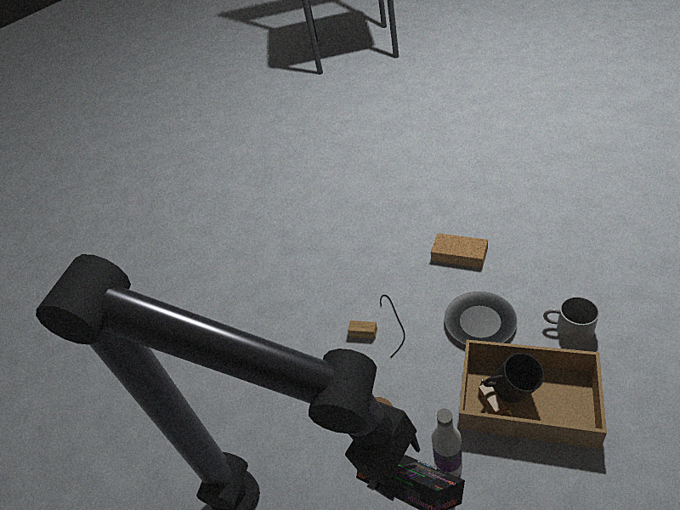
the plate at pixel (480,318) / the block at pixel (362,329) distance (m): 0.32
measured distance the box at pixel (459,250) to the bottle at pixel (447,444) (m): 0.67
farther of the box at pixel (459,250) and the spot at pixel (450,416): box at pixel (459,250)
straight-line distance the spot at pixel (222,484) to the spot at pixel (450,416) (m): 0.49
